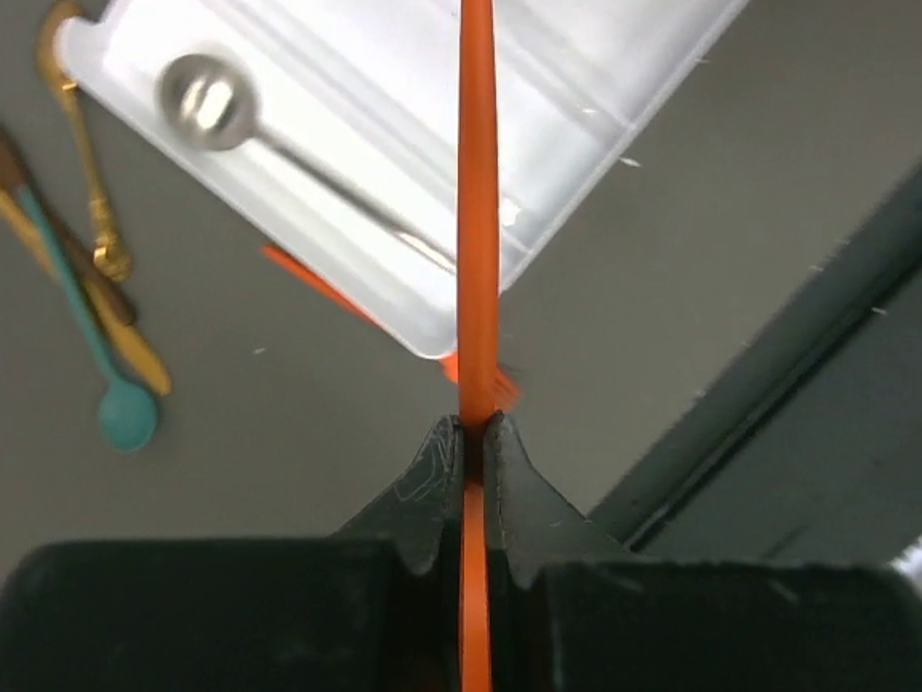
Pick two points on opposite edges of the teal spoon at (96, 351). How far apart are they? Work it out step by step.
Real span ≈ 17.8 cm
Endpoints: (16, 190), (143, 444)
Apparent span = √((143 - 16)² + (444 - 190)²) = 284 px
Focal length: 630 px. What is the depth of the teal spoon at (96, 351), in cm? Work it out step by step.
Depth = focal length · real span / apparent span = 630 · 17.8 / 284 = 39.5 cm
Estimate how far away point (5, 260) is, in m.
0.404
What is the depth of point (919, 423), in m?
0.350
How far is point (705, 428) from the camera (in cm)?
37.8
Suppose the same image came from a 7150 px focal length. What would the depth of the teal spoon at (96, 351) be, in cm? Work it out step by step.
Depth = focal length · real span / apparent span = 7150 · 17.8 / 284 = 448.1 cm
